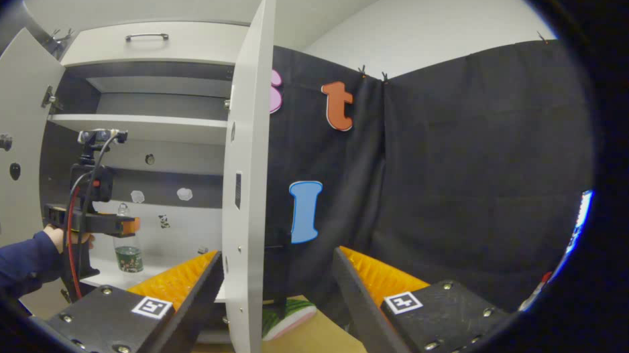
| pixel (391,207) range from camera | 98 centimeters |
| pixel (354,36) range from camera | 148 centimeters |
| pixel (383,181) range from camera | 103 centimeters |
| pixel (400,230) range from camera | 92 centimeters |
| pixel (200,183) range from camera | 61 centimeters |
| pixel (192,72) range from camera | 39 centimeters |
